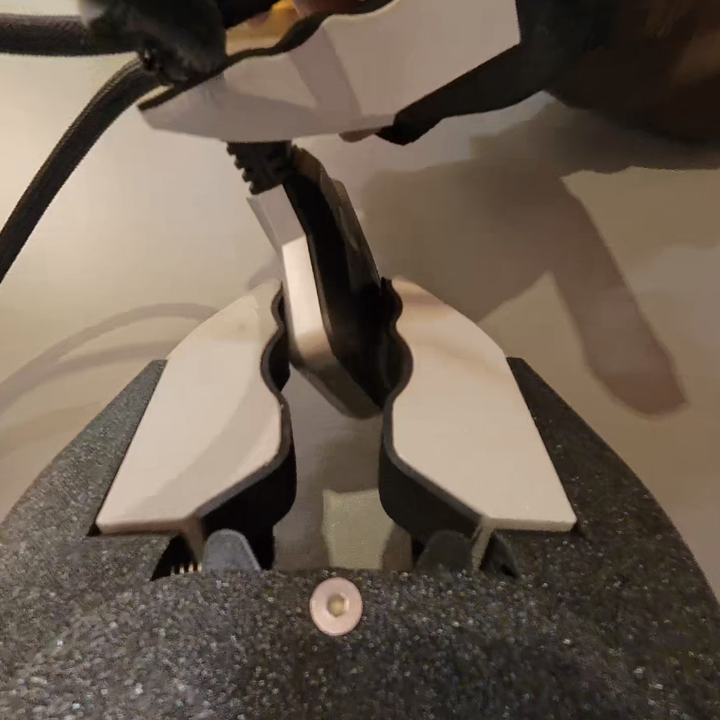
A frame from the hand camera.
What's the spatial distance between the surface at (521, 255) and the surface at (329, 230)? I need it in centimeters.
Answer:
approx 13.4 cm
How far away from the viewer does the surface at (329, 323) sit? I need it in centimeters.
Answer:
About 10.0 cm from the camera.
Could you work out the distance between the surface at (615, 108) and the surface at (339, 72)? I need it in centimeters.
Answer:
20.2 cm
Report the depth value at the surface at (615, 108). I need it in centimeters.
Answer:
It's about 21.7 cm away.
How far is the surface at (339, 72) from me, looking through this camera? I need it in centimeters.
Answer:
8.6 cm from the camera.
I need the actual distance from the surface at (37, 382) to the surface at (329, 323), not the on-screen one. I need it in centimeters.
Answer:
Straight line: 14.5 cm.
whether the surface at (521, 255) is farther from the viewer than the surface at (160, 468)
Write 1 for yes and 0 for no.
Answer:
1
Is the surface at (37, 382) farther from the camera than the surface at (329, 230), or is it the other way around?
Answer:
The surface at (37, 382), it's more distant.
